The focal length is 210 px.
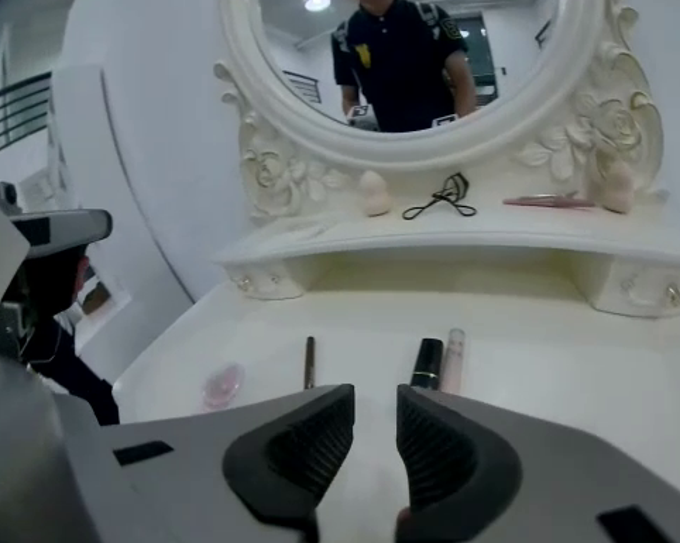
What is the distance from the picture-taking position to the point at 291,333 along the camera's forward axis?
0.883ft

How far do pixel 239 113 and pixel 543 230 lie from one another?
0.479m

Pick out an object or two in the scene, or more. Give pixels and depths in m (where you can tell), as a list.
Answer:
- egg-shaped sponge (374, 192): 0.268 m
- mirror (512, 14)
- pale tube (454, 356): 0.153 m

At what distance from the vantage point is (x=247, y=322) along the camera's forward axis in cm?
32.5

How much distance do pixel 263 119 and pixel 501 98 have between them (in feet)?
1.118

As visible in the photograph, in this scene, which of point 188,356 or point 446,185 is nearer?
point 446,185

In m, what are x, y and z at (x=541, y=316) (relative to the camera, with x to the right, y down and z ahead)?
(0.205, 0.046, 0.158)

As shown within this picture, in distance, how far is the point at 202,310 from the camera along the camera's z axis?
415mm

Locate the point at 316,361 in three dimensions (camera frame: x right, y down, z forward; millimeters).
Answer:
(-26, 95, 216)

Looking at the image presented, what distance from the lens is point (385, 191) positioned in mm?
268

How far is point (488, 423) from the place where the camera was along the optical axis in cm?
5.2

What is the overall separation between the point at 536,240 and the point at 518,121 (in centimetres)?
15.0

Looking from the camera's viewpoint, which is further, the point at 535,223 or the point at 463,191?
the point at 463,191

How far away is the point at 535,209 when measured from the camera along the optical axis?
0.171 meters

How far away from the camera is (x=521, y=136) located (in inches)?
6.59

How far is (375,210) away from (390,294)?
4.45 inches

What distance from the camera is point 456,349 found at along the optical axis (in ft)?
0.518

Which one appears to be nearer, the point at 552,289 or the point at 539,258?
the point at 552,289
